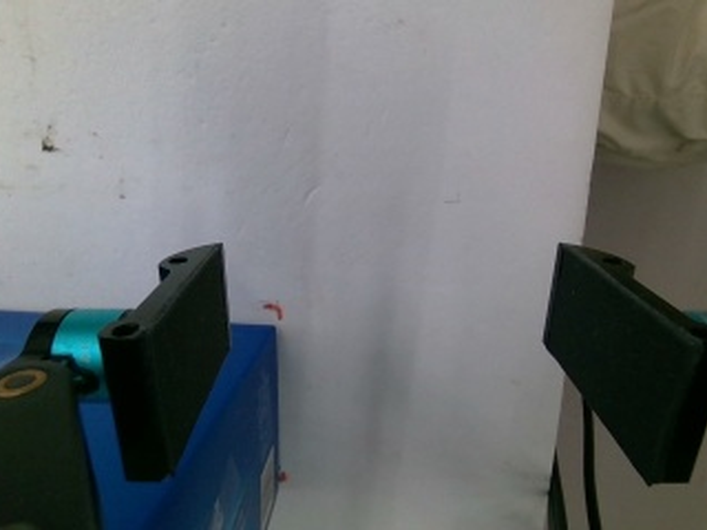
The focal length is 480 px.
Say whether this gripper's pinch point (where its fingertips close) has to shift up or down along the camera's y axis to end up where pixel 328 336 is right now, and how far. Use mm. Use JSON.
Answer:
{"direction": "down", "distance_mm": 29}

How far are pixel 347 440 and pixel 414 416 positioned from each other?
0.126 feet

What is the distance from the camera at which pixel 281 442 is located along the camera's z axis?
260 mm

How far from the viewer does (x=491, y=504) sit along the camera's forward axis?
259 mm

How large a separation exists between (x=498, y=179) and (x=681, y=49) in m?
0.177

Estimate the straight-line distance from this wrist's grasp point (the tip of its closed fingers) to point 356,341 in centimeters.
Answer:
13.4

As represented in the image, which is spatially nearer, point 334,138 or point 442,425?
point 334,138

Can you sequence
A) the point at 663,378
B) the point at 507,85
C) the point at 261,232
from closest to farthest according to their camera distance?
the point at 663,378 < the point at 507,85 < the point at 261,232

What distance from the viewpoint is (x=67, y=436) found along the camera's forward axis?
0.184 ft

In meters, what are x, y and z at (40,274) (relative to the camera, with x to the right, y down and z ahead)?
(-0.164, 0.005, 0.248)

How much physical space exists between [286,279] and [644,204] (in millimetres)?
620

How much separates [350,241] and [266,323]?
0.061m

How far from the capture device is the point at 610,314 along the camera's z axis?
3.49 inches

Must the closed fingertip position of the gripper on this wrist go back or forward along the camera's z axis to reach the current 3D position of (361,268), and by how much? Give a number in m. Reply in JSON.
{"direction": "forward", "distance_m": 0.121}

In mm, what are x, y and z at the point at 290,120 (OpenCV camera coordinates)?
(-29, -67, 222)

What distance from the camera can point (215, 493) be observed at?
160 millimetres

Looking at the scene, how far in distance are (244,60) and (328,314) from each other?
0.126 m

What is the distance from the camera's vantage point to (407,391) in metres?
0.248

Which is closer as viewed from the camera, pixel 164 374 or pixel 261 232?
pixel 164 374

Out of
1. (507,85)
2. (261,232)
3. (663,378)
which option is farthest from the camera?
(261,232)

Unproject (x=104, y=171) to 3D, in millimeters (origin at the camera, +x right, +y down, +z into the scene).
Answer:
(-122, -46, 233)

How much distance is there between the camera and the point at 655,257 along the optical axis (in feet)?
2.242

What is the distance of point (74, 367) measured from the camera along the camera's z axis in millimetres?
77

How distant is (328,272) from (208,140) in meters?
0.085

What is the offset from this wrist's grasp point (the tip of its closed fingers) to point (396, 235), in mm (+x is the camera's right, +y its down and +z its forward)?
(12, -22, 117)

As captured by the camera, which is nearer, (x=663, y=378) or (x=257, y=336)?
(x=663, y=378)

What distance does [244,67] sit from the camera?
0.218m
